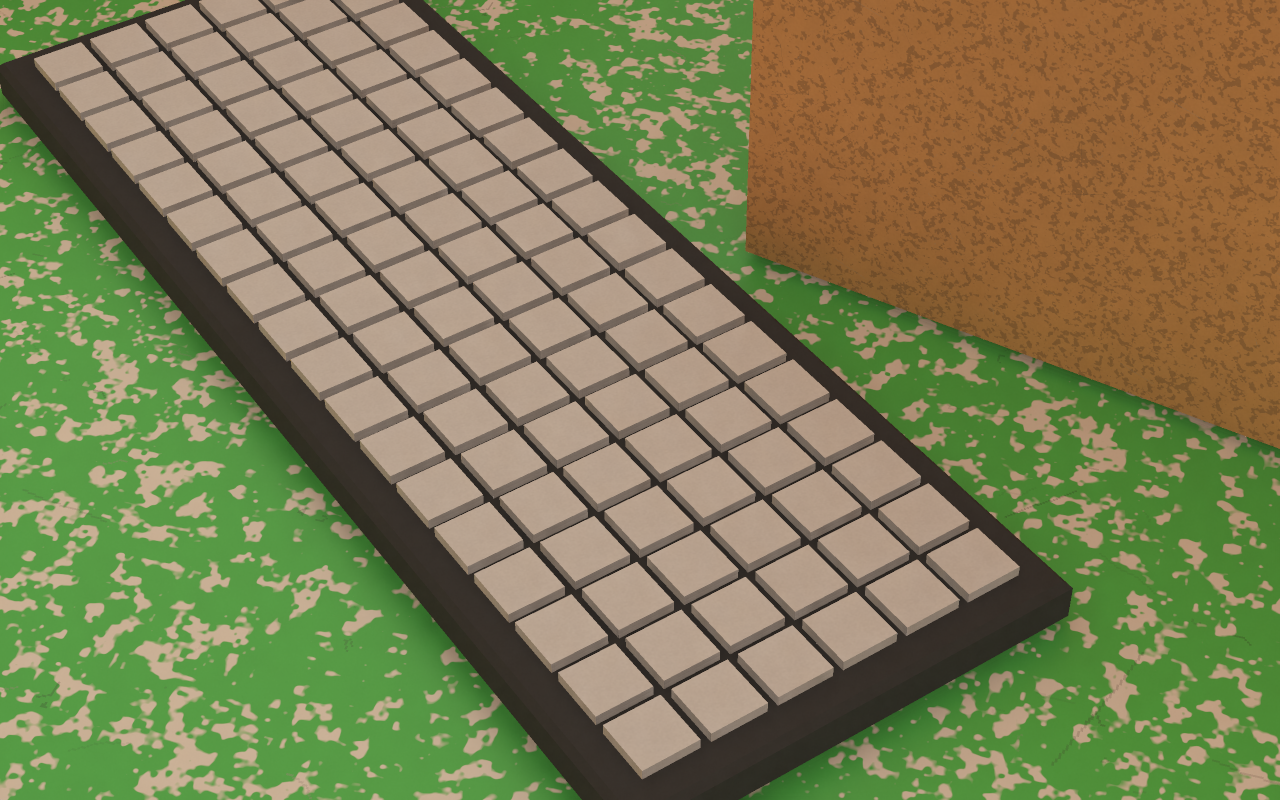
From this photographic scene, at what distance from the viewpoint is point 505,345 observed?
633 mm

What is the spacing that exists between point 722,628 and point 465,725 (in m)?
0.065

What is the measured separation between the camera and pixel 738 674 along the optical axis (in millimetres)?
547

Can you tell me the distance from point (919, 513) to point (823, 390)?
0.050 m

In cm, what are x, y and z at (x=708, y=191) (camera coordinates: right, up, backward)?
(2.1, 6.3, -70.9)

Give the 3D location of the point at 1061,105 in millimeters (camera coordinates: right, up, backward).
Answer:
(106, 74, -593)

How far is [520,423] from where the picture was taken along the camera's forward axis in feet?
2.012

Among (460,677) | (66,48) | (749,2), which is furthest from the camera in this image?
(749,2)

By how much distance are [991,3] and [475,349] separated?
16.4 centimetres

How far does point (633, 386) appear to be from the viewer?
62.0 cm

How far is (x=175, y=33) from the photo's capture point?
2.439 feet

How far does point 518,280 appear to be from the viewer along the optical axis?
0.653 m

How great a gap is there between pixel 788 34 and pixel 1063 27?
0.265 ft

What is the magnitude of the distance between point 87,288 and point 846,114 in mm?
224

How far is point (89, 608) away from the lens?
0.586 meters

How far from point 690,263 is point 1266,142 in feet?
0.553

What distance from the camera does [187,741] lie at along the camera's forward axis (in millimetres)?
555

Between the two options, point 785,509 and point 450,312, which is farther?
point 450,312

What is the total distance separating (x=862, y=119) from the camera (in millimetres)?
631

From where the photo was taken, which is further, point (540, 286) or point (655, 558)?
point (540, 286)

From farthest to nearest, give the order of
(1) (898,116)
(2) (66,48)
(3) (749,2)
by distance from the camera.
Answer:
1. (3) (749,2)
2. (2) (66,48)
3. (1) (898,116)

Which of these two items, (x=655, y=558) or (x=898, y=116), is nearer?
(x=655, y=558)

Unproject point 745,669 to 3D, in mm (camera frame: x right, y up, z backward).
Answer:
(25, -63, -552)
